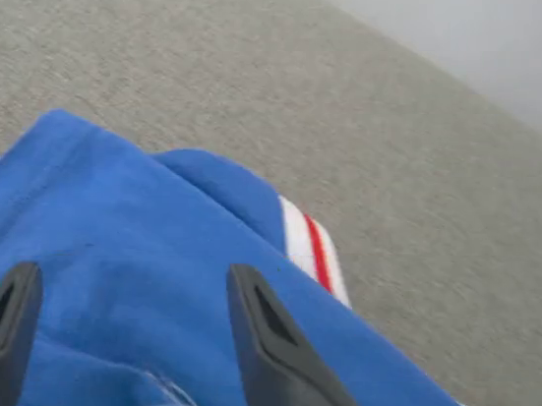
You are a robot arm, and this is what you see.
distance from camera to the spot at pixel 22,92 (centimetres): 20.5
measured distance the spot at pixel 79,263 to the spot at pixel 145,169 (centimetres): 4.6
farther target (the spot at pixel 1,297, the spot at pixel 79,263): spot at pixel 79,263
greater camera distance (the spot at pixel 373,307, the spot at pixel 438,6): spot at pixel 438,6
the spot at pixel 331,268 depth estimate (centimetres): 19.4
camera range to the spot at pixel 145,169 (centimetres): 17.0
